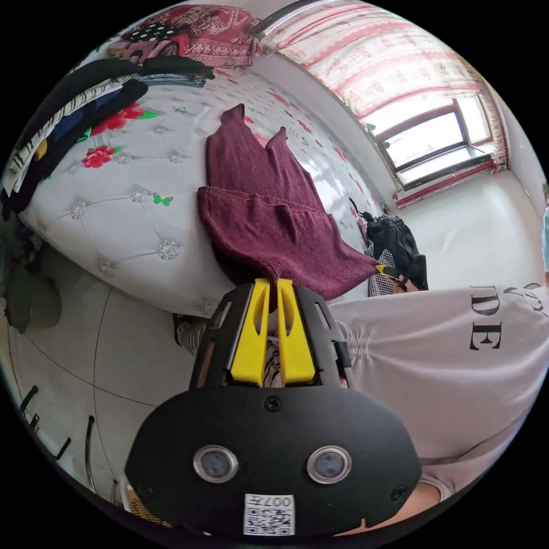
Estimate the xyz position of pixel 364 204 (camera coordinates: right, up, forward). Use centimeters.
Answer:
(66.9, 56.9, 103.8)

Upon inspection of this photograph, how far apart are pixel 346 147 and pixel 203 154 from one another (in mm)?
1763

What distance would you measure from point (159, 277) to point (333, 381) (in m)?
0.233

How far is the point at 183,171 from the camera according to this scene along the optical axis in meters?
0.231

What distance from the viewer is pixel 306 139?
0.687 m

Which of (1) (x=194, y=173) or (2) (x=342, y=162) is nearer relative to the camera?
(1) (x=194, y=173)

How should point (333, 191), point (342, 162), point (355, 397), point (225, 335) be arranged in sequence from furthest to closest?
point (342, 162) > point (333, 191) > point (225, 335) > point (355, 397)

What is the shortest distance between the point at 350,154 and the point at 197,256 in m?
1.952

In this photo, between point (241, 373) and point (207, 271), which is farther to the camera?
point (207, 271)

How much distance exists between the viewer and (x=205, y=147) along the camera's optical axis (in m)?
0.271

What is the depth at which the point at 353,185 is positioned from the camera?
3.303ft

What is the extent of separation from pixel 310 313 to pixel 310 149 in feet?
2.992

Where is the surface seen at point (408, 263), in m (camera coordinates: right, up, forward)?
(0.628, 0.074, 0.613)

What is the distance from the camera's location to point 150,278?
0.597 ft

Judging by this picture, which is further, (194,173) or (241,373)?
(194,173)

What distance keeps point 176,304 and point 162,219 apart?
131mm

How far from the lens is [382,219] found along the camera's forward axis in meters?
0.732

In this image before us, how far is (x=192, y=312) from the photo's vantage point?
0.772 ft

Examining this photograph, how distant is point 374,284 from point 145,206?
77.4cm

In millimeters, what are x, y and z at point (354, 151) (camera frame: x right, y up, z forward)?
(845, 1390, 1292)

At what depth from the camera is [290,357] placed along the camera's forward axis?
2.70 inches

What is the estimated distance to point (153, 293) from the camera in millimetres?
196

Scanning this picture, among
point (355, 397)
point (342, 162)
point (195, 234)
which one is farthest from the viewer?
point (342, 162)
